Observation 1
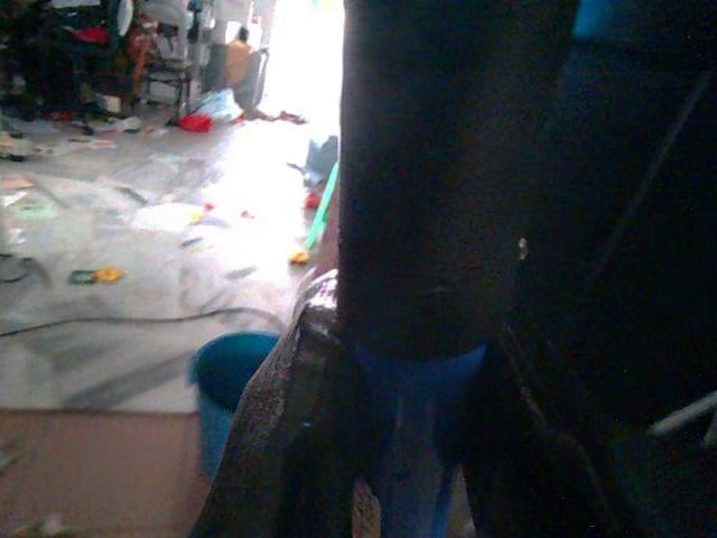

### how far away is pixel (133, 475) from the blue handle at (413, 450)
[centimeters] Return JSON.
{"value_cm": 100.9}

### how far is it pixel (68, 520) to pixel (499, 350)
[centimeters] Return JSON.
{"value_cm": 101.1}

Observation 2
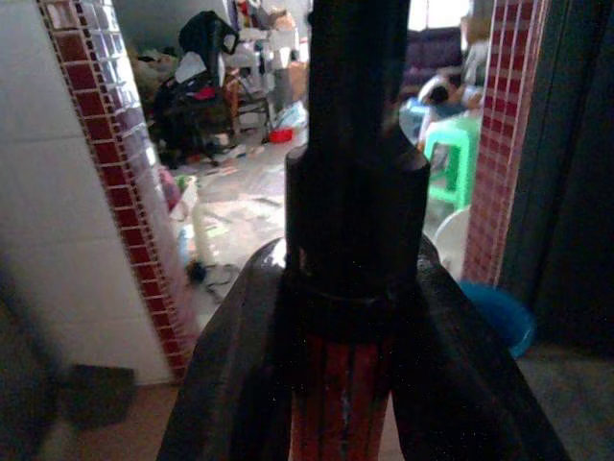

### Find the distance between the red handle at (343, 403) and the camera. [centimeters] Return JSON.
{"value_cm": 7.7}

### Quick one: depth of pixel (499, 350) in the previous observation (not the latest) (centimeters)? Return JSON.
{"value_cm": 6.6}

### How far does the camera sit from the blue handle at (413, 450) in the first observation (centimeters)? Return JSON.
{"value_cm": 7.2}

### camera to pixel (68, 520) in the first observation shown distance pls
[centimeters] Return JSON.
{"value_cm": 80.9}

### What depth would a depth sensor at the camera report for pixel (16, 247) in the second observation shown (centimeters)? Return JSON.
{"value_cm": 87.3}

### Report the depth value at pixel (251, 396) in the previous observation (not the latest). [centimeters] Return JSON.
{"value_cm": 7.2}

